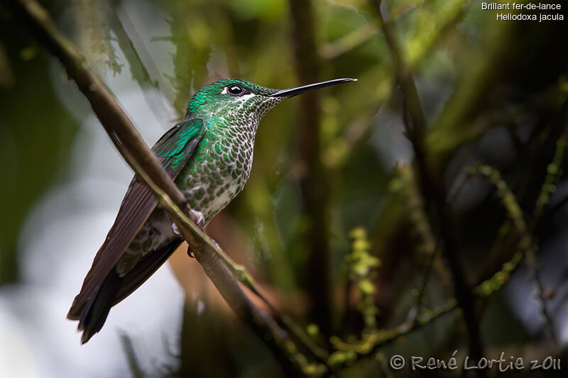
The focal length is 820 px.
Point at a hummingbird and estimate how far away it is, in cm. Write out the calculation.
Location: (197, 176)
Edge pixels: (77, 319), (335, 79)
Size in pixels = sqrt((335 - 77)^2 + (319 - 79)^2) = 352 px
Physical size: about 9.7 cm
Depth = focal length * physical size / size in pixels = 820 * 9.7 / 352 = 22.6 cm
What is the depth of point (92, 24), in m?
0.197
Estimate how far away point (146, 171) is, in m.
0.174
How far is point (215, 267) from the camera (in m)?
0.193
